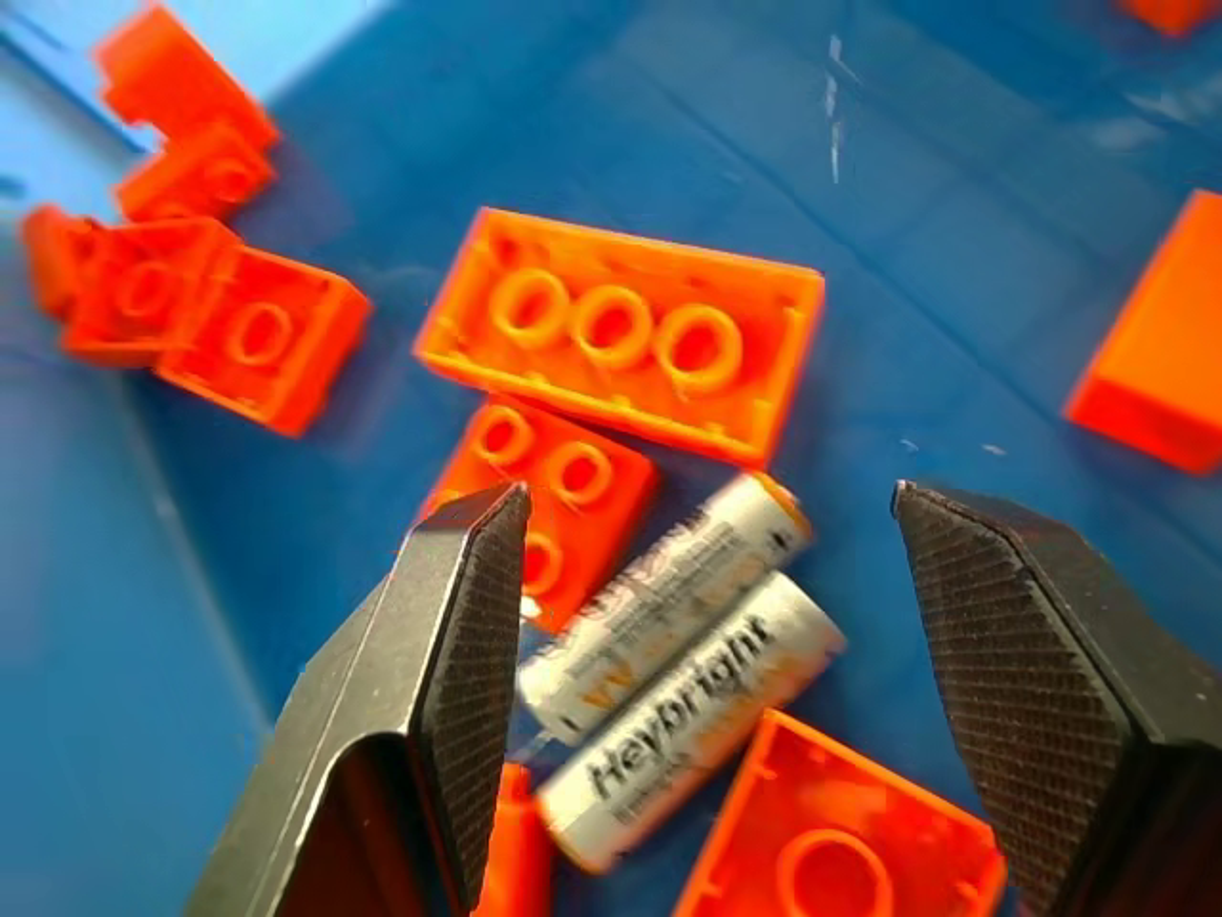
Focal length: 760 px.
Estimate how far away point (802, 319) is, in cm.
11.9
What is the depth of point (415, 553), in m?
0.077
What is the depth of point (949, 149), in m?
0.140
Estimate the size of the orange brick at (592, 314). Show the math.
Physical size ≈ 6.5 cm
Opposite edges: (451, 274), (798, 374)
Size in the image = √((798 - 451)² + (374 - 274)²) = 361 px
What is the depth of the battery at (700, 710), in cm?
11.2
